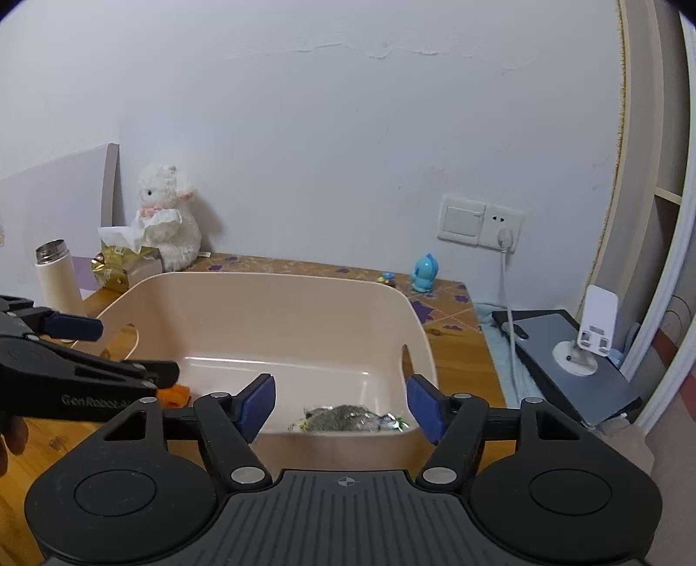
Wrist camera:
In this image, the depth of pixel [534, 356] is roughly 50.3cm.
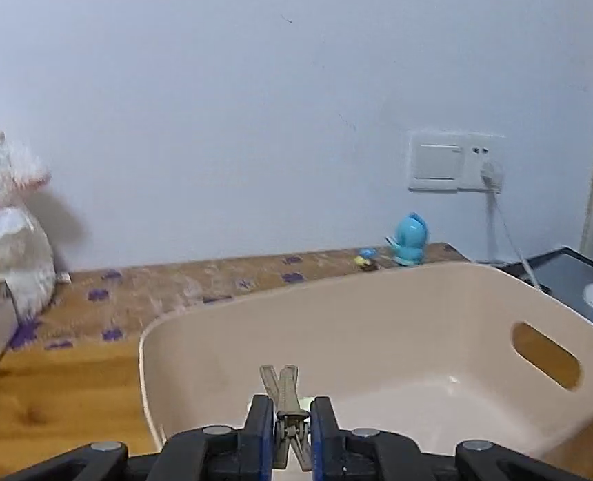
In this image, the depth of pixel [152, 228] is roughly 67.9cm.
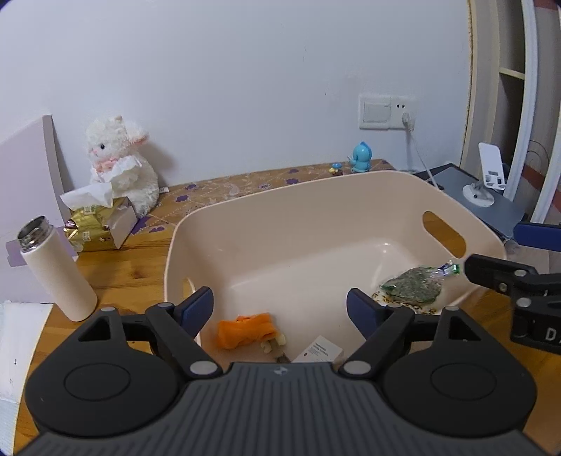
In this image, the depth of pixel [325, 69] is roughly 51.2cm.
